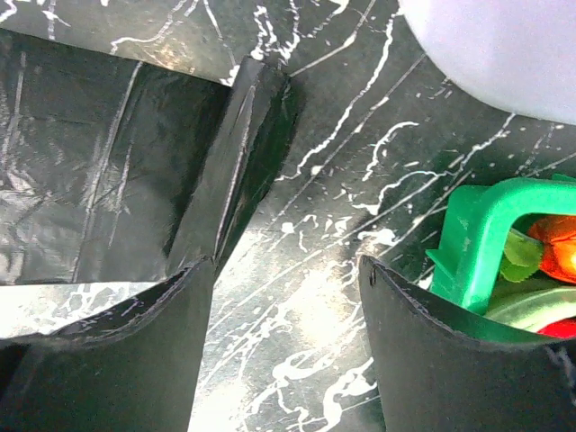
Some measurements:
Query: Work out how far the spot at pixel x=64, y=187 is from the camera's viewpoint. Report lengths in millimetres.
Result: 188mm
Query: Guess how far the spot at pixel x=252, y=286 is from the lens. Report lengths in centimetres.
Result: 21.2cm
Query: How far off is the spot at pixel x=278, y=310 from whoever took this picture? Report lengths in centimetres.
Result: 21.7cm
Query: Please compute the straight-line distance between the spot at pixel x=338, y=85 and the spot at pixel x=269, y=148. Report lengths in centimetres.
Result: 4.8cm
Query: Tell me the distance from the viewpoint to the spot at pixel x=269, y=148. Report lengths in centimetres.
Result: 17.3cm
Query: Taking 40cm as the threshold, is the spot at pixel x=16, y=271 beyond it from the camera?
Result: no
